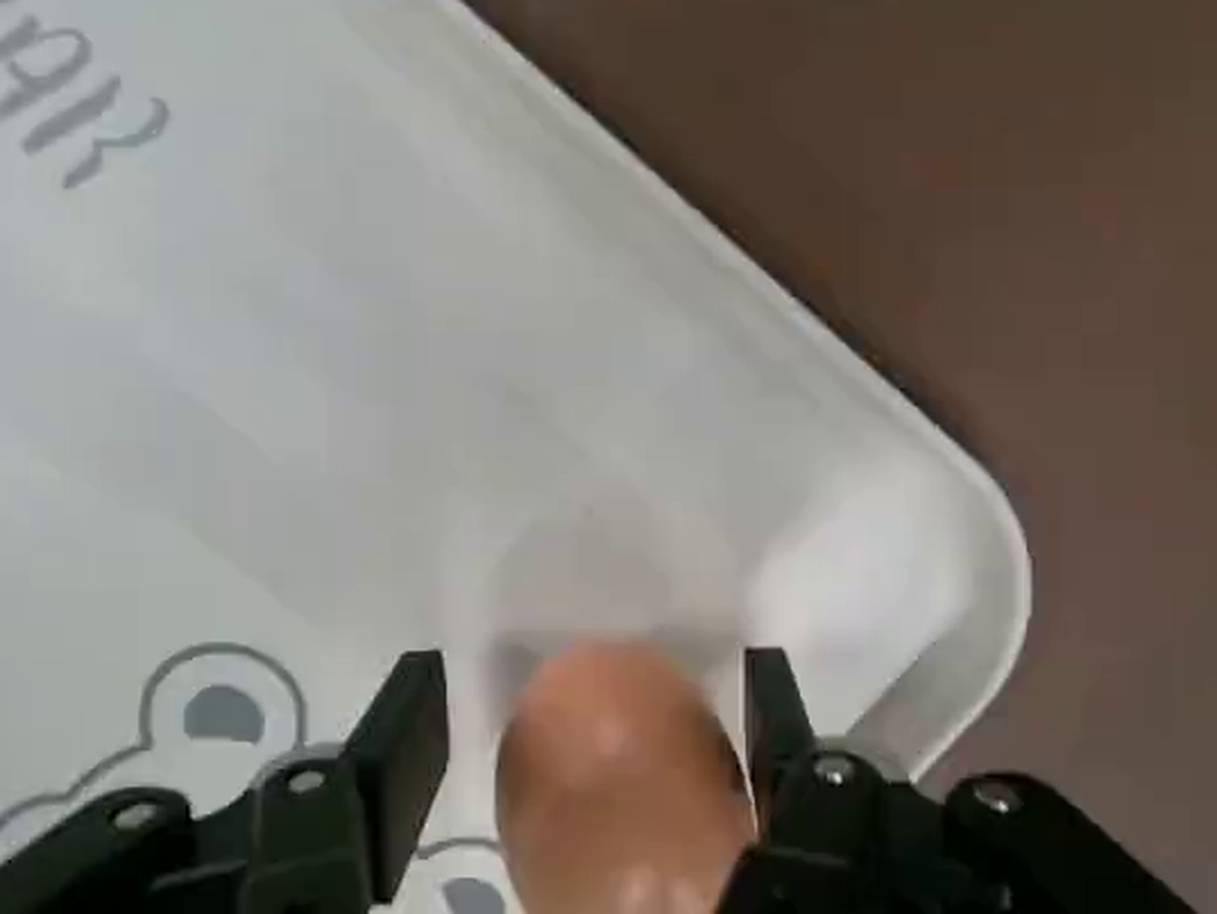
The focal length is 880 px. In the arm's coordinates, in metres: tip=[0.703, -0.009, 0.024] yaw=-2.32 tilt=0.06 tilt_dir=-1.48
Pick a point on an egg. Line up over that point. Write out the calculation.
Egg: pixel (624, 806)
Where the gripper would land: (600, 681)
Error right in the picture ≈ 0.004 m
Error up in the picture ≈ -0.010 m
Picture right, in the arm's axes = (cos(yaw), sin(yaw)) = (cos(-2.32), sin(-2.32)) = (-0.681, -0.732)
Picture up, in the arm's axes = (-sin(yaw), cos(yaw)) = (0.732, -0.681)
Move = error right × picture right + error up × picture up = 0.004 × (-0.681, -0.732) + (-0.010) × (0.732, -0.681) = (-0.010, 0.004) m
New position = tip + move = (0.703, -0.009) + (-0.010, 0.004) = (0.693, -0.005) m
Length of the move = √((-0.010)² + 0.004²) = 0.011 m
Lined up to begin with (within 0.02 m)? 0.011 < 0.02, so yes
